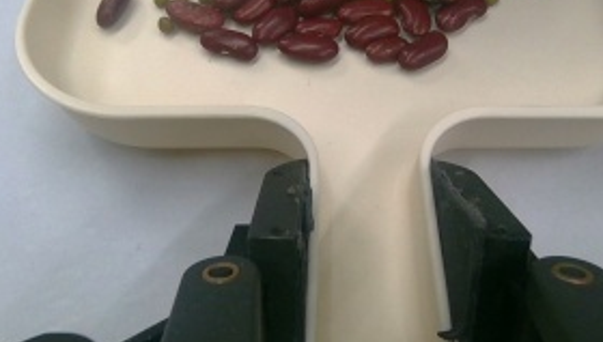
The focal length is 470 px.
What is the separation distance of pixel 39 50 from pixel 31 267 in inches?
2.07

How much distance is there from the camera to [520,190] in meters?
0.112

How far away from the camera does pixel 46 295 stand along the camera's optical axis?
11.3cm

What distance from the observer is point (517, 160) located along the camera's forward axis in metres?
0.112

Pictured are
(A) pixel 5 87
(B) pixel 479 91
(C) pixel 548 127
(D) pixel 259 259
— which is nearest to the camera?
(D) pixel 259 259

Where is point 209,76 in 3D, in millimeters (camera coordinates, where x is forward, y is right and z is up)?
(126, -24, 25)

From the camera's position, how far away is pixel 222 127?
0.329 feet

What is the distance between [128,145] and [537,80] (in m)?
0.110

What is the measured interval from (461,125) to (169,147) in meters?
0.069

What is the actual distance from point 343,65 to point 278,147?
0.033 meters

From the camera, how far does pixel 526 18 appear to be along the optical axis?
132mm

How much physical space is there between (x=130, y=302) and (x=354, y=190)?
0.196 ft

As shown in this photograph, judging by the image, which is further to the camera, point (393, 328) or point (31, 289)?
point (31, 289)

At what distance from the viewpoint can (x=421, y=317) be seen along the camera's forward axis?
89 mm

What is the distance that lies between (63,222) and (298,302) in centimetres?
7.7

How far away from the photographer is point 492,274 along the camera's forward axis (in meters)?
0.069

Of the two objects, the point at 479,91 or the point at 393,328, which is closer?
the point at 393,328

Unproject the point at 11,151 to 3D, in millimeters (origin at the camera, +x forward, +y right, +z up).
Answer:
(131, -79, 5)

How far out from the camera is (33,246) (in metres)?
0.119

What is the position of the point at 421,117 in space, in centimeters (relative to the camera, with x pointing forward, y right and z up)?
(11.5, 2.9, 1.3)

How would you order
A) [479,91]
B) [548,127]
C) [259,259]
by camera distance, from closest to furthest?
[259,259] < [548,127] < [479,91]

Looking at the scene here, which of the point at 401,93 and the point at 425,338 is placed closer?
the point at 425,338

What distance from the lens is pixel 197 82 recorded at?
125 mm
